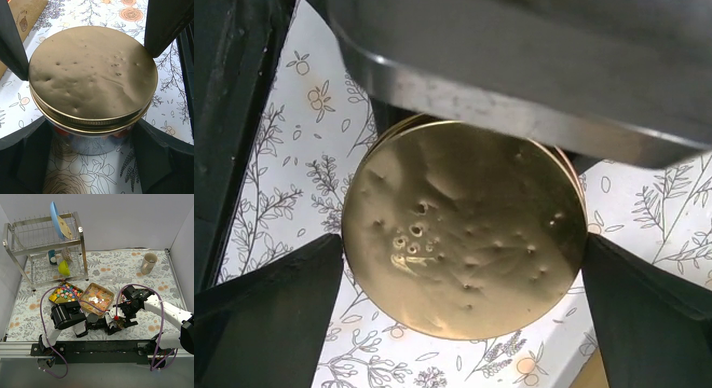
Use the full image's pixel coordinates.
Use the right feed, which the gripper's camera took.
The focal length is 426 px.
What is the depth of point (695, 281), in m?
0.226
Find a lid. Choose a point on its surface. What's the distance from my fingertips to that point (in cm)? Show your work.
Where the fingertips would meet: at (461, 244), depth ≈ 14.9 cm
Lid: at (465, 228), depth ≈ 13.8 cm
Forward = object depth − fingertip depth = 13.8 − 14.9 = -1.1 cm
Right of the fingertips ≈ 0.1 cm
Down from the fingertips ≈ -0.7 cm
Total distance = √(forward² + right² + down²) = √((-1.1)² + 0.1² + (-0.7)²) = 1.3 cm
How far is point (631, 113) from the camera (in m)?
0.036
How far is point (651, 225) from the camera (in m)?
0.214
